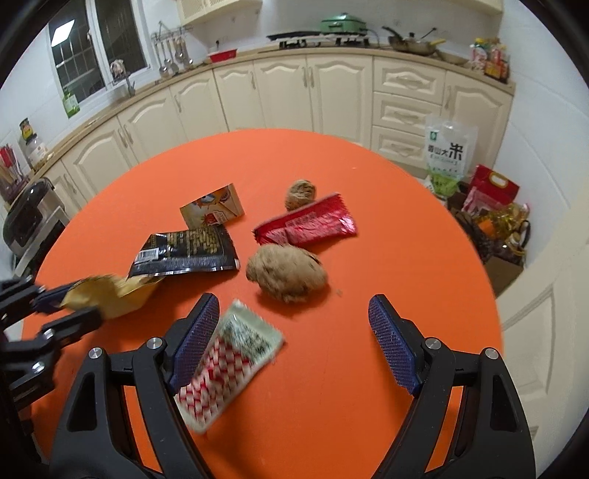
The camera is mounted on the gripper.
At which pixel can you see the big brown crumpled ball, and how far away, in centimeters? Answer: (287, 273), 12.7cm
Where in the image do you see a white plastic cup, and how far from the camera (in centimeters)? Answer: Not in this picture
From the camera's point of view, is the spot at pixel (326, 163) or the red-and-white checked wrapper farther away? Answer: spot at pixel (326, 163)
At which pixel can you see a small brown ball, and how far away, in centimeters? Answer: (299, 194), 17.6cm
